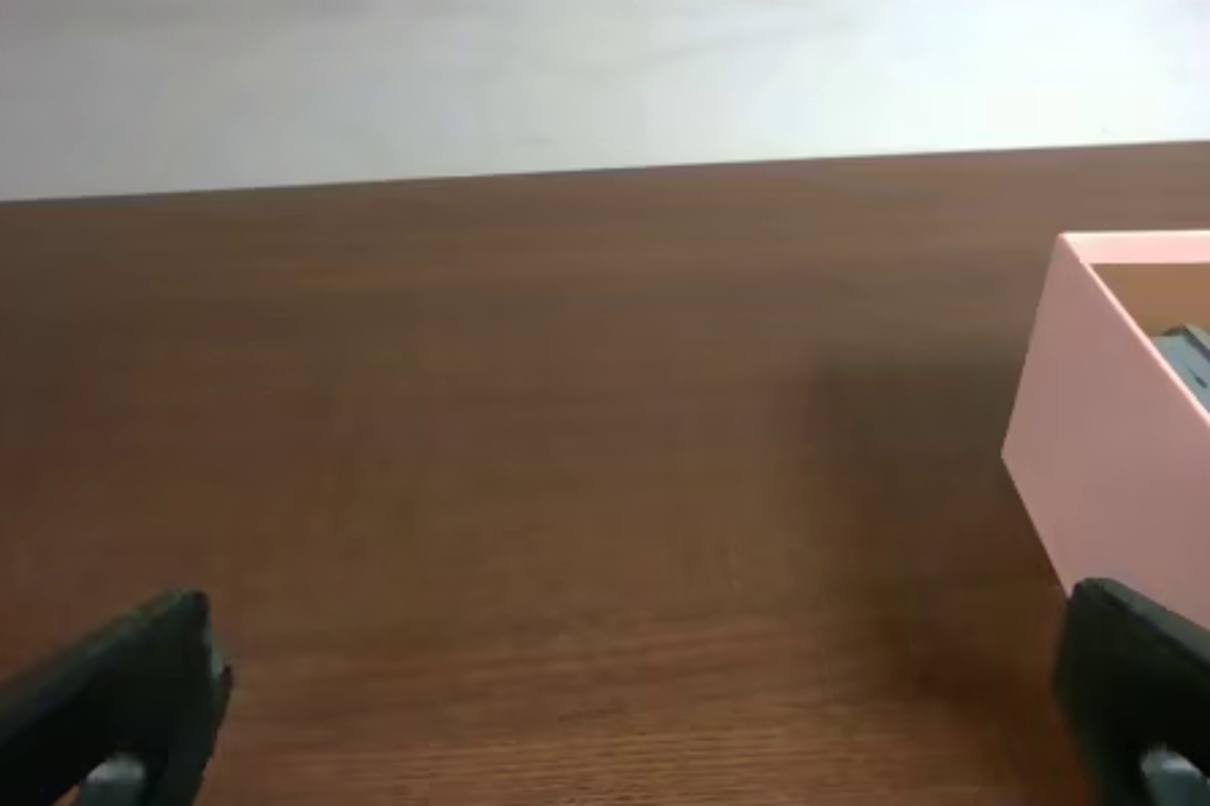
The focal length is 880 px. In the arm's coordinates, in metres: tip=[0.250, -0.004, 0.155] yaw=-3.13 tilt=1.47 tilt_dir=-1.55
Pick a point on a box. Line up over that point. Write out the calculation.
Box: at (1135, 454)
Going straight down, the gripper lands: below the picture
Gap right in the picture: about 0.140 m
Gap up in the picture: about 0.134 m
Picture right, in the arm's axes = (cos(yaw), sin(yaw)) = (cos(-3.13), sin(-3.13)) = (-1.000, -0.012)
Picture up, in the arm's axes = (-sin(yaw), cos(yaw)) = (0.012, -1.000)
Move = gap right * picture right + gap up * picture up = 0.140 * (-1.000, -0.012) + 0.134 * (0.012, -1.000) = (-0.138, -0.136) m
New position = tip + move = (0.250, -0.004) + (-0.138, -0.136) = (0.112, -0.140) m
Length of the move = sqrt((-0.138)^2 + (-0.136)^2) = 0.194 m
Lined up before the move (within 0.02 m)? 0.194 >= 0.02, so no
